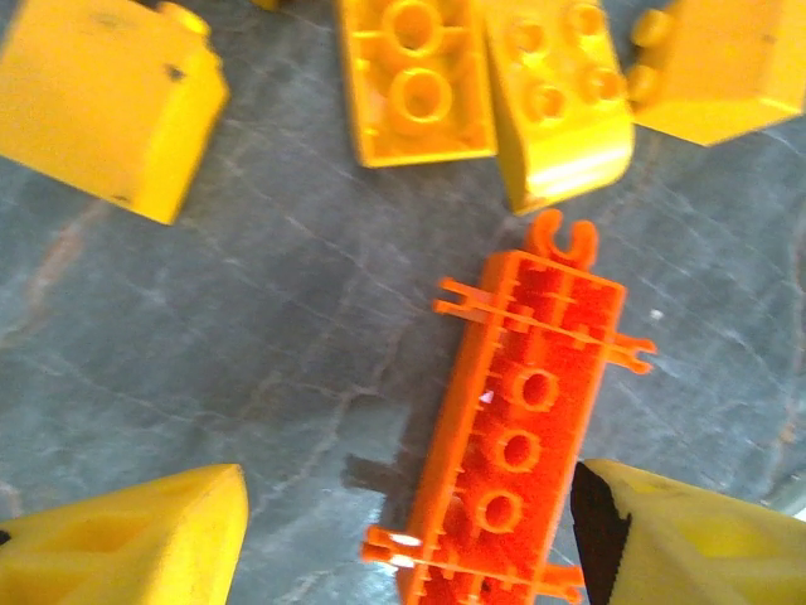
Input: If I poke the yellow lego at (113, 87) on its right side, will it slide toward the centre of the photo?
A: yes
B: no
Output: B
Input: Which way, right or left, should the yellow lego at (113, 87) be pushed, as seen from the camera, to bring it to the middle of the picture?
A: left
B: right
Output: B
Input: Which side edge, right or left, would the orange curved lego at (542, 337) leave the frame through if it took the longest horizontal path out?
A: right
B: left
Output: B
